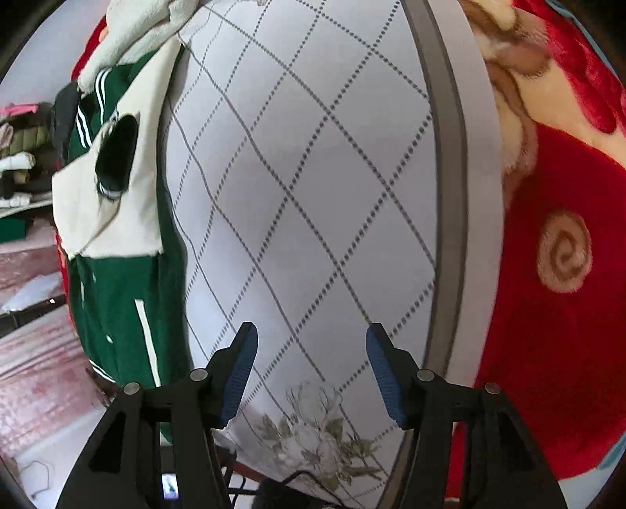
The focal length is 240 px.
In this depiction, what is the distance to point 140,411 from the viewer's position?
4.9 cm

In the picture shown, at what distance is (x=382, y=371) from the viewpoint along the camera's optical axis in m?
0.083

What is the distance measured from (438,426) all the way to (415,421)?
10 millimetres

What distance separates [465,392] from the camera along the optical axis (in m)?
0.060

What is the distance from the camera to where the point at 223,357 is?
8.1 centimetres

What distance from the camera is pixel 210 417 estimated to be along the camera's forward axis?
5.6 centimetres

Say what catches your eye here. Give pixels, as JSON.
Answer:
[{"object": "bare sheet", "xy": [305, 188]}, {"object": "jacket", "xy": [121, 282]}, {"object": "cream sleeve", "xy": [105, 212]}]

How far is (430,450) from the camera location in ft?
0.133

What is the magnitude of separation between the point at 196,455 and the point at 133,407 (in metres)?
0.029

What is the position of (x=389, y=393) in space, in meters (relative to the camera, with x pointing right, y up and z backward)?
(0.027, -0.046, -0.073)

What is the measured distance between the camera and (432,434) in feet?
0.149

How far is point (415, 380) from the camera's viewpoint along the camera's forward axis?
0.067 m

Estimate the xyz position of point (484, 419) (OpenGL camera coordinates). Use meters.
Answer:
(0.051, -0.046, -0.047)
